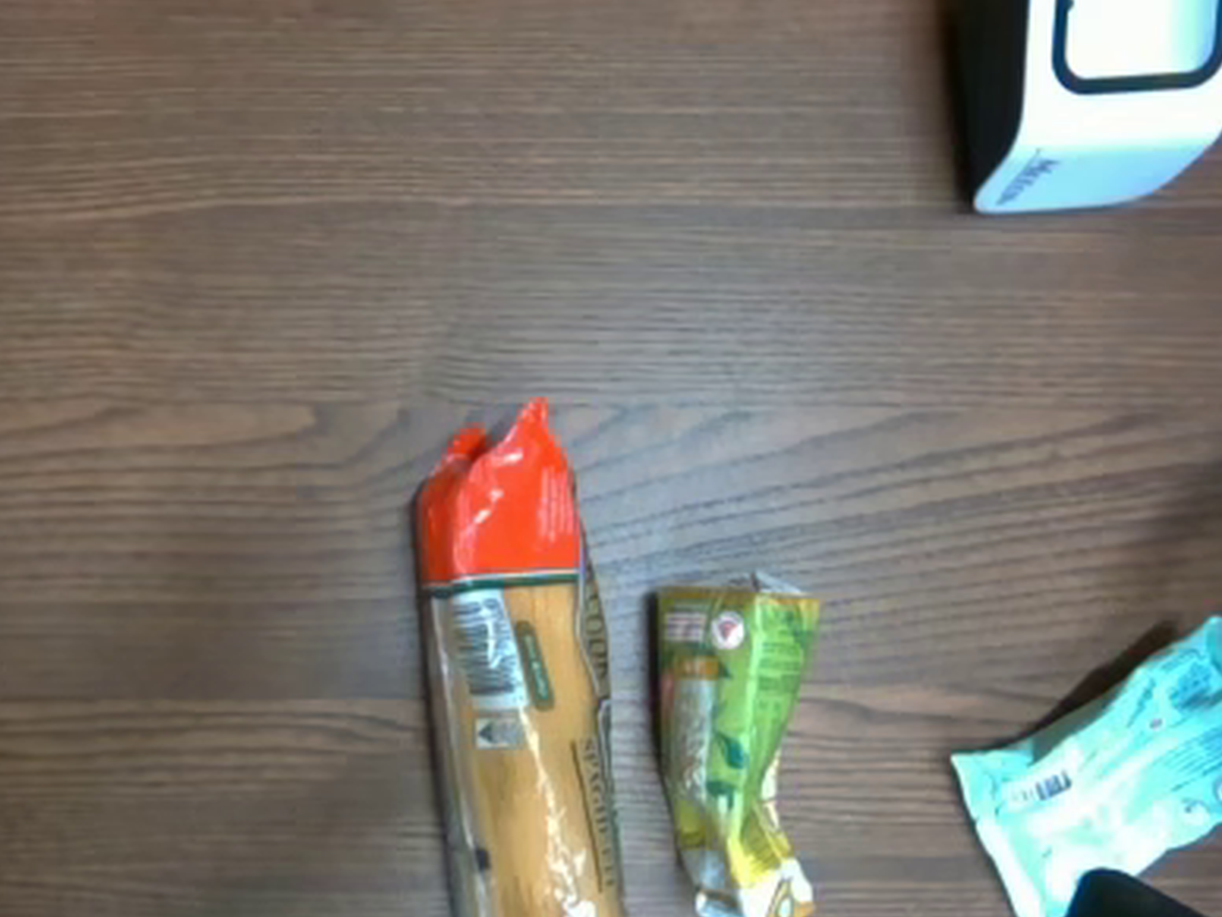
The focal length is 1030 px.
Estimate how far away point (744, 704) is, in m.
0.374
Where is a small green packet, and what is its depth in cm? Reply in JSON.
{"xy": [738, 628], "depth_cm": 37.8}
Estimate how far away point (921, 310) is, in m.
0.453
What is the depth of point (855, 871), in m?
0.433
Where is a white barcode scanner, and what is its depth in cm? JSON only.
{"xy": [1097, 70], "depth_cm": 39.5}
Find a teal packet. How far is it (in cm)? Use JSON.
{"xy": [1151, 767], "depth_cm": 41.5}
